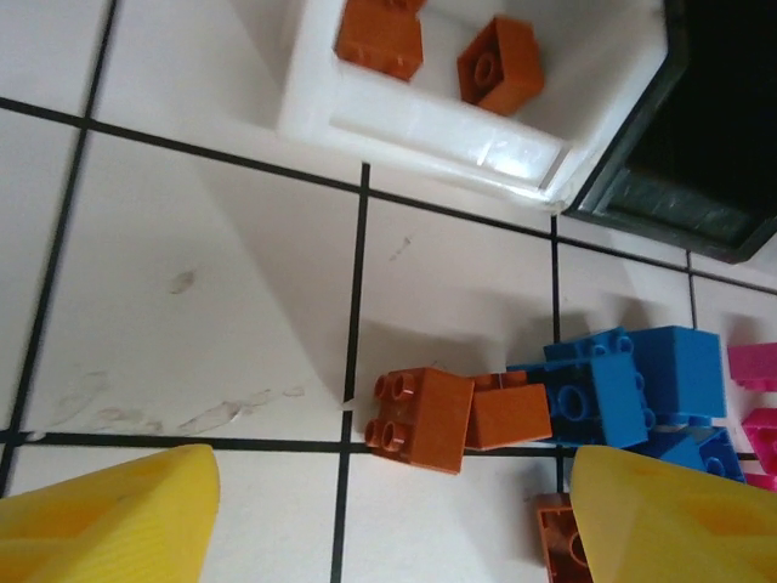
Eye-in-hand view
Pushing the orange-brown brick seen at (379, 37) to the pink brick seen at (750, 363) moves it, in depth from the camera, farther
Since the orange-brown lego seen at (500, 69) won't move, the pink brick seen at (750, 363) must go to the left in the image to meet it.
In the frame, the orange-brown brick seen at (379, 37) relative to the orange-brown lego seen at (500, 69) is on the left.
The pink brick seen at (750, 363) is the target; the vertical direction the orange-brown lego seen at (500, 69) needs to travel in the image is down.
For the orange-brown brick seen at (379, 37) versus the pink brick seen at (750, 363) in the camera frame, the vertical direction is up.
